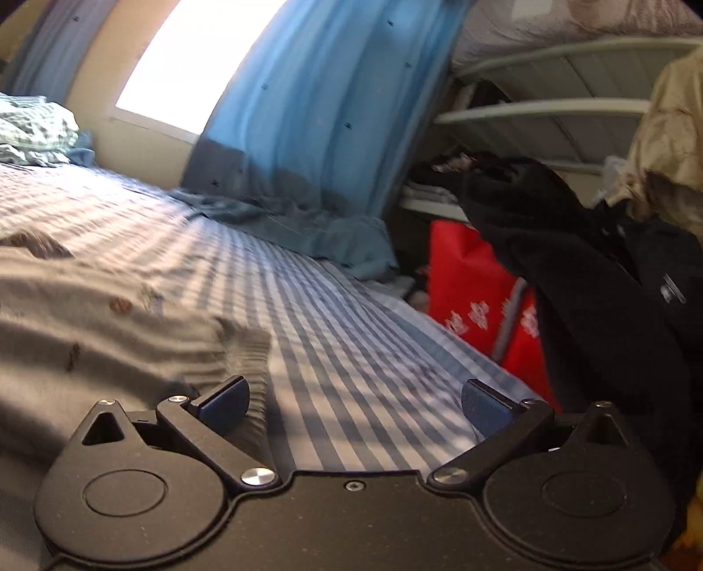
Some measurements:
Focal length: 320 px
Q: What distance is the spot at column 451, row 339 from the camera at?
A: 0.576 metres
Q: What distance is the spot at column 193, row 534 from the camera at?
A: 0.037 metres
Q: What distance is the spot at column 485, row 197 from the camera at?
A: 0.525 metres
